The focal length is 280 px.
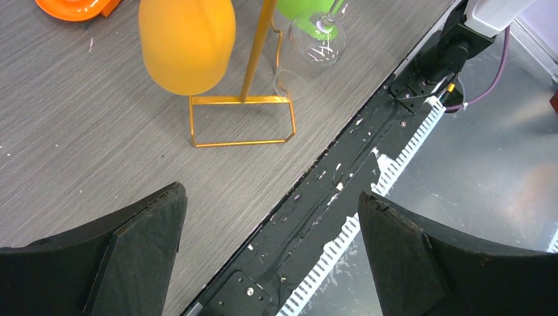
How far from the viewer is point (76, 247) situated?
0.068m

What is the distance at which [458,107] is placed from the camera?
569 mm

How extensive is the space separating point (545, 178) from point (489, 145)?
151 mm

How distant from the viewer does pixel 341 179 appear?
48.4cm

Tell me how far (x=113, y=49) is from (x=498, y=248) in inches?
20.18

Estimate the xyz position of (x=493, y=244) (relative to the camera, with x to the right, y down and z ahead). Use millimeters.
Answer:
(60, 24, 79)

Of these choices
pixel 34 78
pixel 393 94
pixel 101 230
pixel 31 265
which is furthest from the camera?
pixel 393 94

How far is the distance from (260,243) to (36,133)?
0.352 meters

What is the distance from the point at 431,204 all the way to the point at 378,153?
136 millimetres

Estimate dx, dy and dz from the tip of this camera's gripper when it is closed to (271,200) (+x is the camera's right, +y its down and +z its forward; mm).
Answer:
(-9, 48, 301)

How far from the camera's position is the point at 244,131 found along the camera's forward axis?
46.0 cm

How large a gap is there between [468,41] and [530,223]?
1.303 feet

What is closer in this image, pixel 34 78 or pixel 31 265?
pixel 31 265

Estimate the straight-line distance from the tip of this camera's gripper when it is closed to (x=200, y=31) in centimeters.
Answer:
13.0

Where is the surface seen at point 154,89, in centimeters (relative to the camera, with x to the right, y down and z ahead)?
(-19.3, -10.7, 43.7)

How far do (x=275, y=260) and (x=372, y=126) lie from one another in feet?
0.952

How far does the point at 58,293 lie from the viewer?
6.2 centimetres

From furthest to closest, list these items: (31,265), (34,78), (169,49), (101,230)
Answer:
1. (34,78)
2. (169,49)
3. (101,230)
4. (31,265)

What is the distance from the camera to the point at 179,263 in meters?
0.404

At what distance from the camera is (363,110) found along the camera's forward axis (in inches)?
20.45

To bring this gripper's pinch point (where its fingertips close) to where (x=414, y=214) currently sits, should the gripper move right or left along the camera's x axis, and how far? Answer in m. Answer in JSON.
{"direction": "right", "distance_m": 0.053}

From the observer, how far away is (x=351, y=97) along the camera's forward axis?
1.699 ft

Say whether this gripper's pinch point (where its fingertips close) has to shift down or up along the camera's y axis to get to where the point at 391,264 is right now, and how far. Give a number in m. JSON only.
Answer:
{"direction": "down", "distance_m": 0.022}

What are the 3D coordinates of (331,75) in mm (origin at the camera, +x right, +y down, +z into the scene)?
(95, -151, 516)

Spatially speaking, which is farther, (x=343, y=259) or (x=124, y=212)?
(x=343, y=259)

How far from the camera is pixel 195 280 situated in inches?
15.92

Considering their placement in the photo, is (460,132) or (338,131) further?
(460,132)
